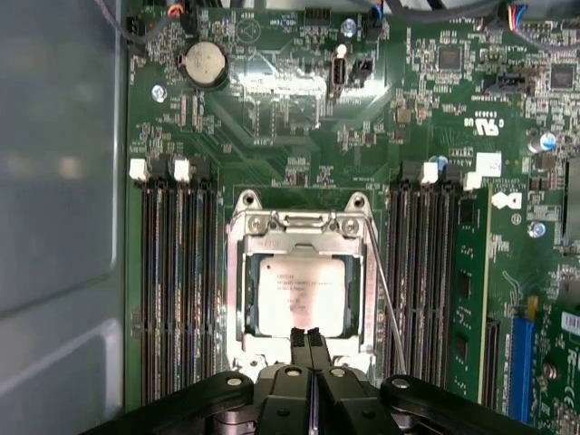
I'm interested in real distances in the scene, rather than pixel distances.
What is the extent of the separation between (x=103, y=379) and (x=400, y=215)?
17.0 cm

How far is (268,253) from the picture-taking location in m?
0.178

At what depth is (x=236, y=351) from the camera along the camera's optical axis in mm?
186

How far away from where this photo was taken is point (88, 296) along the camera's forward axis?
155 millimetres

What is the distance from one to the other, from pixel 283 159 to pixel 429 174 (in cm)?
7.1

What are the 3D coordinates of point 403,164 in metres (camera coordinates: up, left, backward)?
(0.028, -0.053, -0.166)

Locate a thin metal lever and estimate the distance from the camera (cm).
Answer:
(385, 290), 18.5 cm

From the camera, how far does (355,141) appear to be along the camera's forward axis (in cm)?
18.4

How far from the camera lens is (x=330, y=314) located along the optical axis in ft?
0.590

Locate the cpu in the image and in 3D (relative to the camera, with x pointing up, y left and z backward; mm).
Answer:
[299, 288], at (-32, -6, -178)

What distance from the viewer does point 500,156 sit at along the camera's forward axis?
0.184 meters

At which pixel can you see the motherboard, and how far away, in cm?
[272,109], 18.3 cm

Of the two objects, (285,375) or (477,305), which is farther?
(477,305)

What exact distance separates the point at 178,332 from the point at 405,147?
5.96 inches

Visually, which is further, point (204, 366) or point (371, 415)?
point (204, 366)

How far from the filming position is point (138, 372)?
18.7 centimetres

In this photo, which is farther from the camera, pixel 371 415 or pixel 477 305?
pixel 477 305

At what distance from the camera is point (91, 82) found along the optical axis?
0.154 meters

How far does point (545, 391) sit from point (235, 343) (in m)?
0.151

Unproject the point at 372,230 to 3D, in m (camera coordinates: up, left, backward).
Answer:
(-0.003, -0.042, -0.182)
